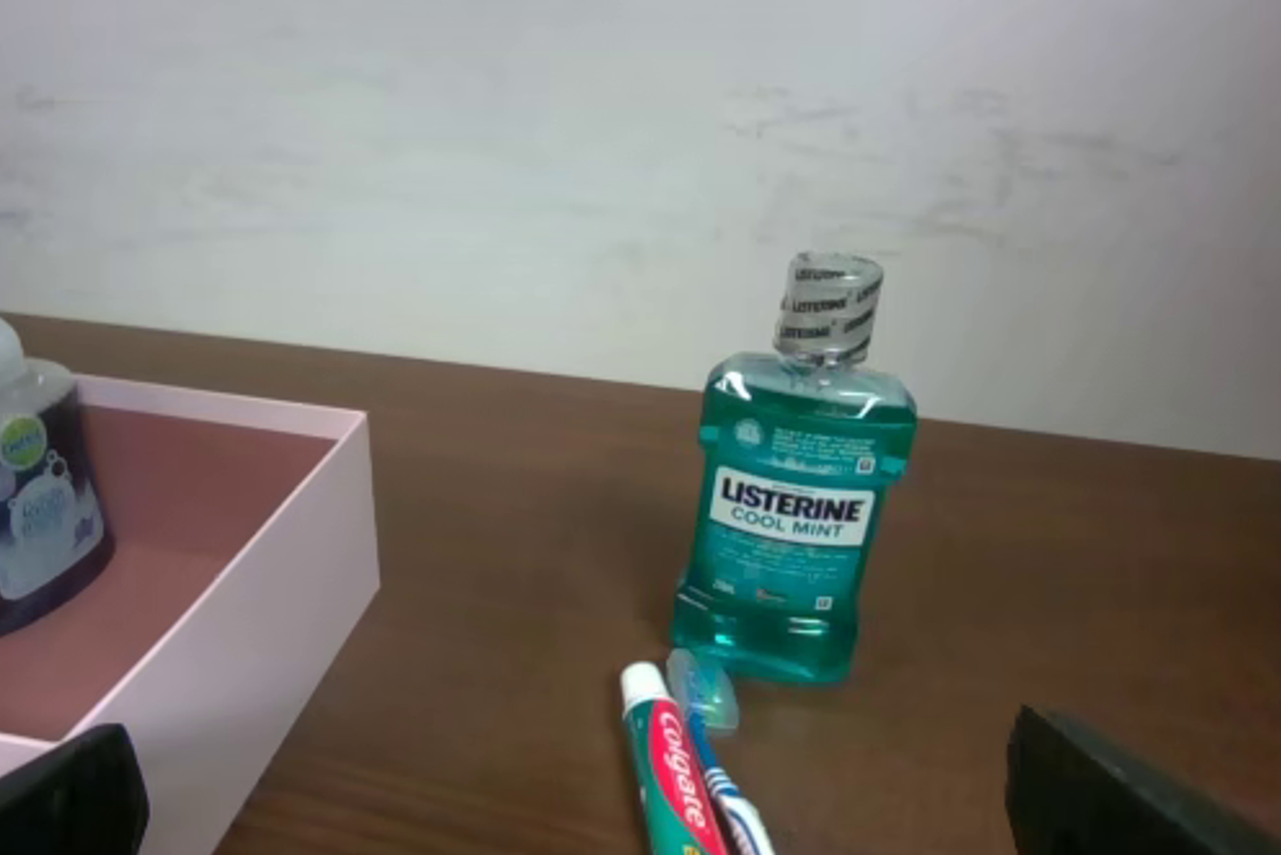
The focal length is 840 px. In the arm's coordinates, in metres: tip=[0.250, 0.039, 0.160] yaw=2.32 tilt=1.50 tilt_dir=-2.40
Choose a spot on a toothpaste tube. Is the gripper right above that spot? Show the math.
Toothpaste tube: pixel (680, 835)
Spot straight below the gripper: below the image
Gap right in the image: about 0.052 m
Gap up in the image: about 0.112 m
Image right, in the arm's axes = (cos(yaw), sin(yaw)) = (cos(2.32), sin(2.32)) = (-0.681, 0.732)
Image up, in the arm's axes = (-sin(yaw), cos(yaw)) = (-0.732, -0.681)
Move = gap right * image right + gap up * image up = 0.052 * (-0.681, 0.732) + 0.112 * (-0.732, -0.681) = (-0.117, -0.038) m
Target = tip + move = (0.250, 0.039) + (-0.117, -0.038) = (0.133, 0.001) m
Distance to move = sqrt((-0.117)^2 + (-0.038)^2) = 0.123 m
Lined up (within 0.02 m)? 0.123 >= 0.02, so no
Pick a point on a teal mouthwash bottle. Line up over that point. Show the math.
Teal mouthwash bottle: pixel (812, 417)
Spot straight below the gripper: below the image
Gap right in the image: about 0.097 m
Gap up in the image: about 0.203 m
Image right, in the arm's axes = (cos(yaw), sin(yaw)) = (cos(2.32), sin(2.32)) = (-0.681, 0.732)
Image up, in the arm's axes = (-sin(yaw), cos(yaw)) = (-0.732, -0.681)
Move = gap right * image right + gap up * image up = 0.097 * (-0.681, 0.732) + 0.203 * (-0.732, -0.681) = (-0.215, -0.067) m
Target = tip + move = (0.250, 0.039) + (-0.215, -0.067) = (0.035, -0.028) m
Distance to move = sqrt((-0.215)^2 + (-0.067)^2) = 0.225 m
Lined up before moving (within 0.02 m)? 0.225 >= 0.02, so no
